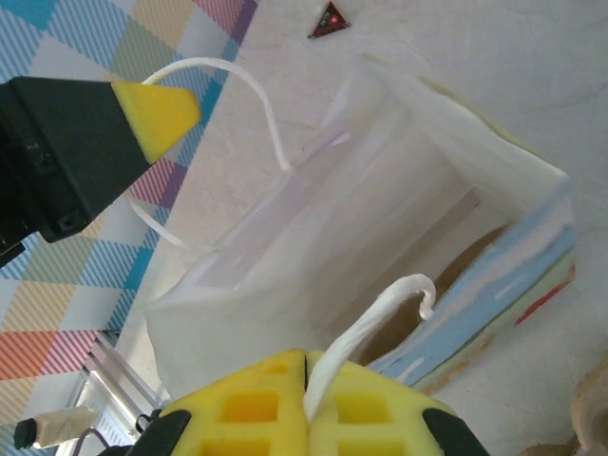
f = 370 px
Prompt: How far back from the lens is point x=66, y=259? (Unit: cm) Reply in plain English.
Response: 60.9 cm from the camera.

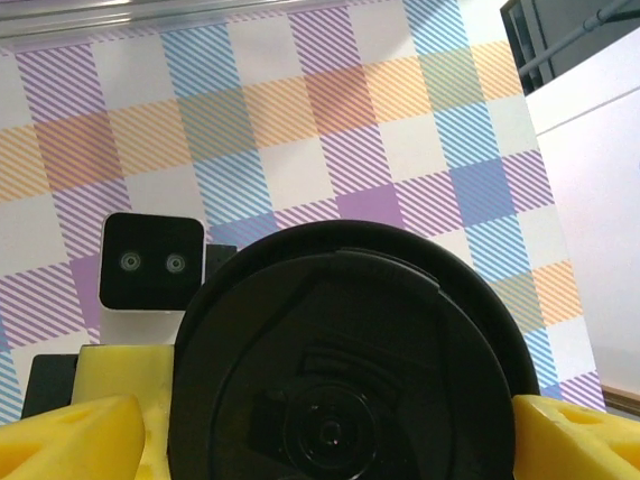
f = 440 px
Prompt: How far back from the lens is point x=488, y=72? (Unit: cm) Reply in plain English.
Response: 67.7 cm from the camera.

